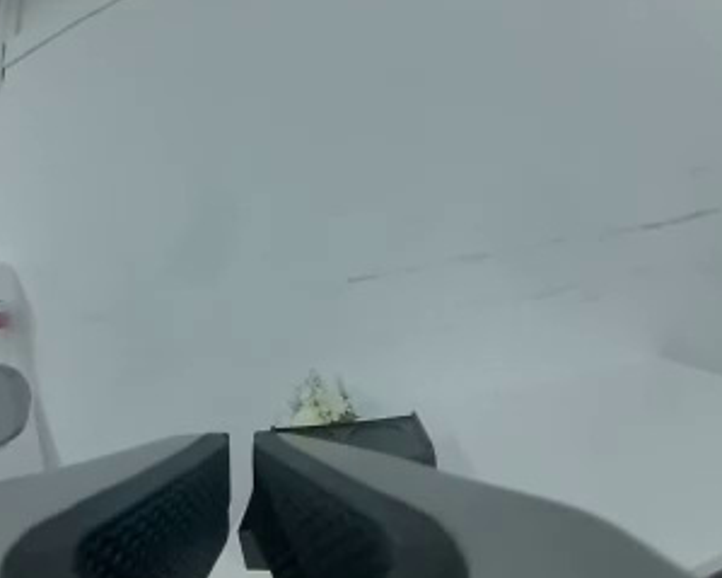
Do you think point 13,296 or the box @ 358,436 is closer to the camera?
The box @ 358,436

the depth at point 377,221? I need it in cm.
About 84.3 centimeters

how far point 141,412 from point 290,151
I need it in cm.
About 81.3 centimeters

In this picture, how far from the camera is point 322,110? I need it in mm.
About 832 millimeters

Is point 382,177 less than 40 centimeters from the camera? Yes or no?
No

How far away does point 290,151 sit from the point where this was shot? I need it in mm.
About 837 millimeters

